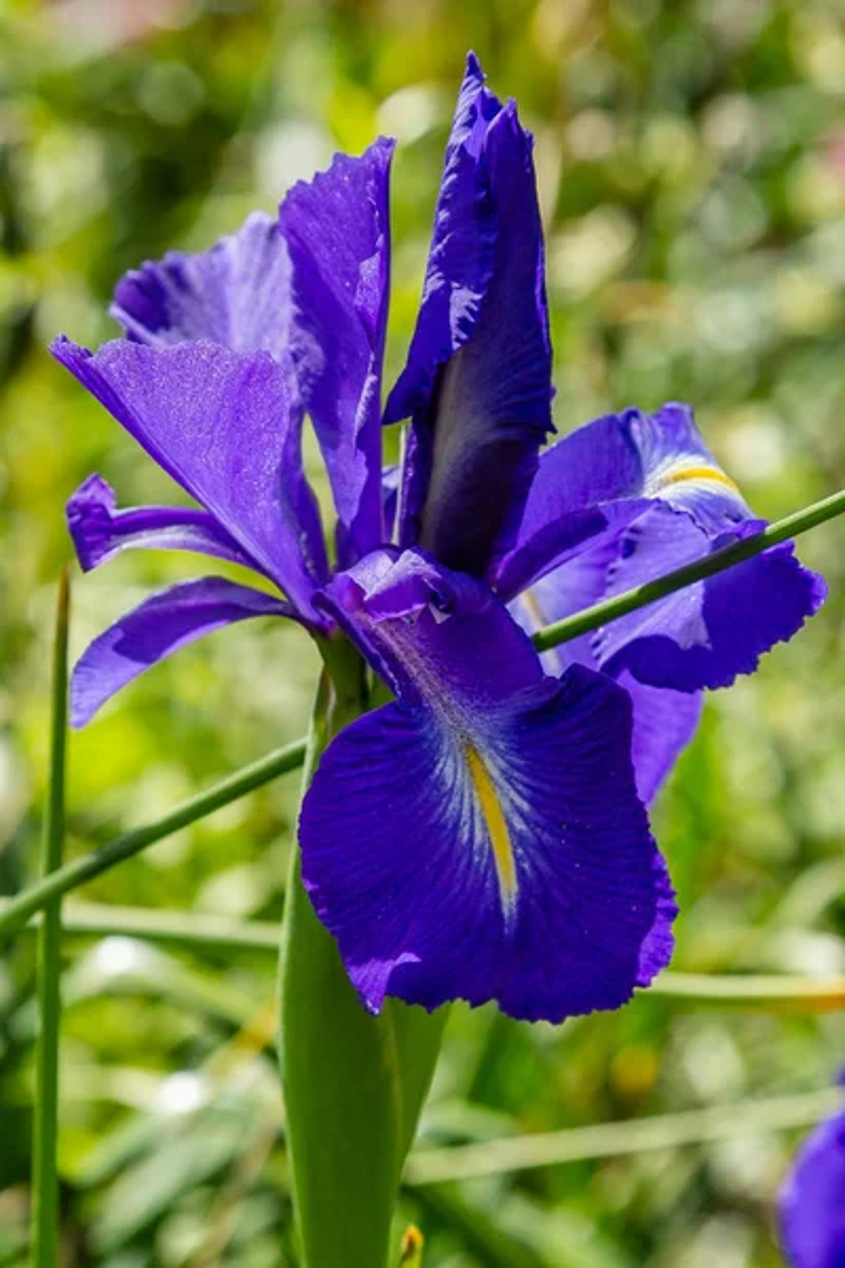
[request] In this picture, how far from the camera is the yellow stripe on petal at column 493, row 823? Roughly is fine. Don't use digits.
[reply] two hundred seventy-eight millimetres
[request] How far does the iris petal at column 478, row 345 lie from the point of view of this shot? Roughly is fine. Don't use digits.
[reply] three hundred seven millimetres
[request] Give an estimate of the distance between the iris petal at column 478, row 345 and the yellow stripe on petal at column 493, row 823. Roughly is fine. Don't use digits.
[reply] sixty-four millimetres
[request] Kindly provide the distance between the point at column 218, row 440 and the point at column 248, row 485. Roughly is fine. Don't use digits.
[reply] eight millimetres
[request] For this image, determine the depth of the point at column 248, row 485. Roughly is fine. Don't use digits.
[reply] two hundred ninety-seven millimetres
